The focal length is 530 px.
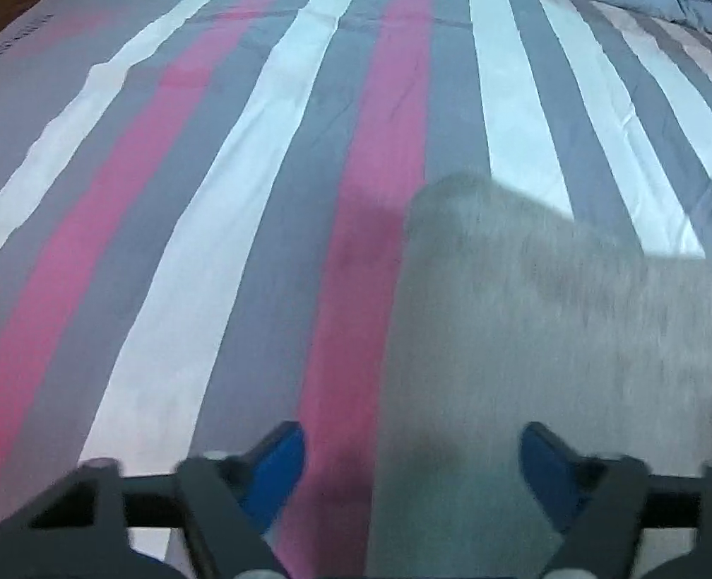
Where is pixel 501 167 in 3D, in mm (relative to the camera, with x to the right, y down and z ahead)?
(104, -90, 365)

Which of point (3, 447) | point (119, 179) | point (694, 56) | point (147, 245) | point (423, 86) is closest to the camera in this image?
point (3, 447)

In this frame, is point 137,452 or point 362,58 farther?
point 362,58

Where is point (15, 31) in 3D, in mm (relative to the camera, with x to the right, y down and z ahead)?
(-556, -413, 637)

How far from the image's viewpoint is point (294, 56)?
489 mm

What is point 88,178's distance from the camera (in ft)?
1.201

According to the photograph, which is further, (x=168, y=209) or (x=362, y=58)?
(x=362, y=58)

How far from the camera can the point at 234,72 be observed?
18.49 inches

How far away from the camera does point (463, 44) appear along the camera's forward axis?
1.682ft

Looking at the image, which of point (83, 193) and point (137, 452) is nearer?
point (137, 452)

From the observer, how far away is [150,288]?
0.939 feet

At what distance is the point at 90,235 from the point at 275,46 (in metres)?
0.303

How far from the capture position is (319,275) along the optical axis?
0.288 metres

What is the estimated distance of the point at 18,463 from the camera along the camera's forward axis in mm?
212

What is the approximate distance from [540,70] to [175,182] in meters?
0.366

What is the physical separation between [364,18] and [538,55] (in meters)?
0.206

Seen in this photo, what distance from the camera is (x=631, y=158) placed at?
0.382 m

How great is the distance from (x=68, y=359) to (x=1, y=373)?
4.8 centimetres

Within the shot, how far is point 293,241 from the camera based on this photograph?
0.308m

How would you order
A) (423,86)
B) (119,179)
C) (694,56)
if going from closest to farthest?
(119,179)
(423,86)
(694,56)

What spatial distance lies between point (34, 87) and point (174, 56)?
0.569ft

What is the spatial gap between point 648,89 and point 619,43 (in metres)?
0.133

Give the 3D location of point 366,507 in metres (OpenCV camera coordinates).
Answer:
(0.003, 0.089, 0.203)
